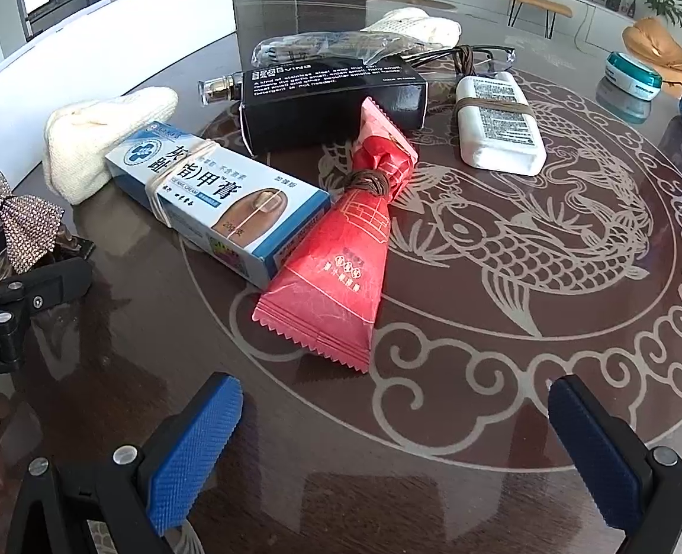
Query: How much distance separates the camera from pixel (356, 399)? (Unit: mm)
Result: 117 millimeters
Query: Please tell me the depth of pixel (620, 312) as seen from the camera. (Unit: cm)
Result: 12.5 centimeters
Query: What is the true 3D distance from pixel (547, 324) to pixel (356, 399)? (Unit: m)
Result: 0.080 meters
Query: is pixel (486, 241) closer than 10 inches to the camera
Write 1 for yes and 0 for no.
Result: 1
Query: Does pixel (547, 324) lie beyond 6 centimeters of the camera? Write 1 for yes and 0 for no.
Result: 1
